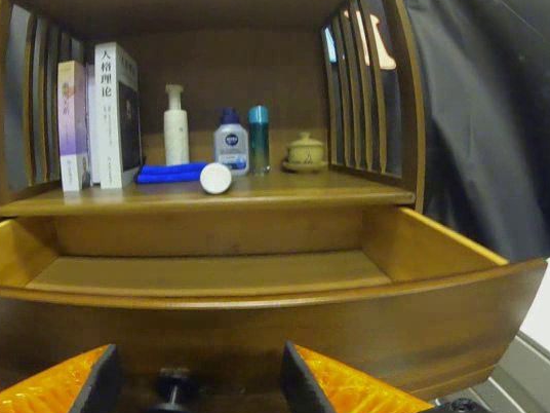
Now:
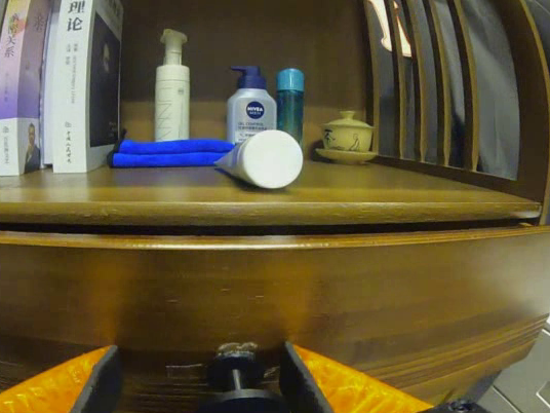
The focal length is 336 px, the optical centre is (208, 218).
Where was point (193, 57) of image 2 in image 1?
[191, 97]
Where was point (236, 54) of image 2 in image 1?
[224, 91]
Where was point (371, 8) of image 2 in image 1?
[326, 42]
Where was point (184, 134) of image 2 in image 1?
[185, 159]
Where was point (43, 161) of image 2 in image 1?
[92, 181]
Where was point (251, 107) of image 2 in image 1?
[229, 138]
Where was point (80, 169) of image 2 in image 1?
[117, 185]
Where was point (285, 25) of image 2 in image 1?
[258, 69]
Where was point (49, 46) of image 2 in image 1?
[90, 102]
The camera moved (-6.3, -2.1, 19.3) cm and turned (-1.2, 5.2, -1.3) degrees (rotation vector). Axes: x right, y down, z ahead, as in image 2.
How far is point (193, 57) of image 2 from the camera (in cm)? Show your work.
Match in image 1: (191, 97)
Lens distortion: too large to triangulate
Estimated depth ~ 42.6 cm
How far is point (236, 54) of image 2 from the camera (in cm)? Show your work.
Match in image 1: (224, 91)
Lens distortion: too large to triangulate
Estimated depth ~ 42.8 cm
